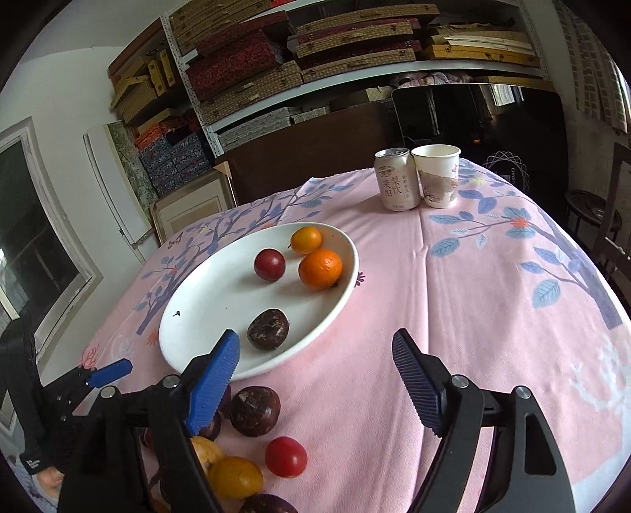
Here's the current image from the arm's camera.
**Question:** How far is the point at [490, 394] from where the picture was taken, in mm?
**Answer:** 63 mm

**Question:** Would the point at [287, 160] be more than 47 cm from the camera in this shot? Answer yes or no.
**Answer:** yes

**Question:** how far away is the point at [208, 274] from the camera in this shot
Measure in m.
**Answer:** 0.347 m

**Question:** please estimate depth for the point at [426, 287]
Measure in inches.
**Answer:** 8.7 in

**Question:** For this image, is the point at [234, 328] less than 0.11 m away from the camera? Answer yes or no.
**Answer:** no

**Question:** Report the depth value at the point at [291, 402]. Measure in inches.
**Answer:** 7.0 in

